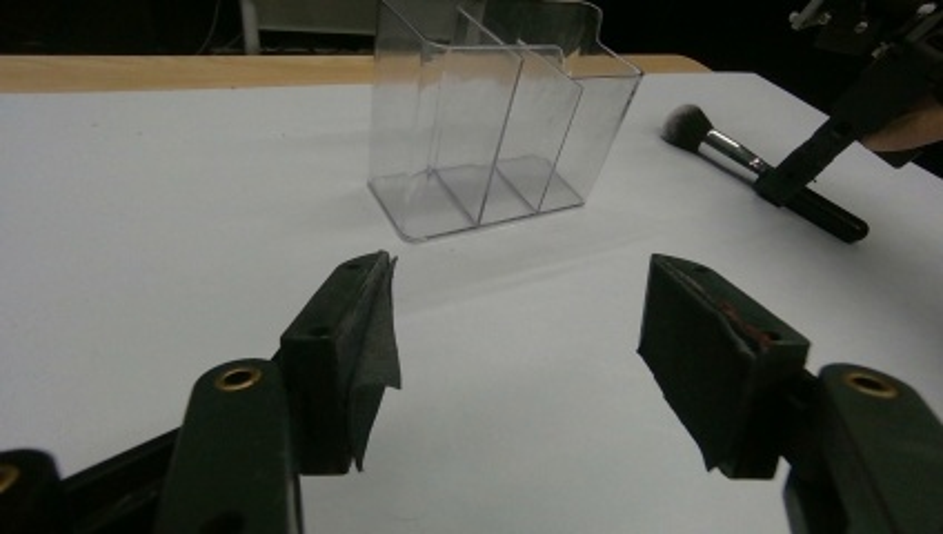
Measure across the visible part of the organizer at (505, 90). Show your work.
Actual size: about 13.2 cm
Edge pixels: (372, 120), (621, 120)
Apparent size = 621 - 372 = 249 px
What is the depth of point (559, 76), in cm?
21.7
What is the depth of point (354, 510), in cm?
15.1
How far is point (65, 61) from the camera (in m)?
0.340
